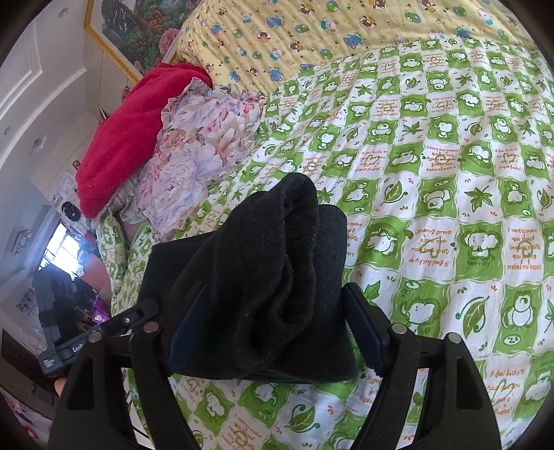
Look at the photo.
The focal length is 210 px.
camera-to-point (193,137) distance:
44 cm
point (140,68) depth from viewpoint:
84 cm
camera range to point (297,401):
11 cm
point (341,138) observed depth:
25 cm
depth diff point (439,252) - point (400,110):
-9 cm
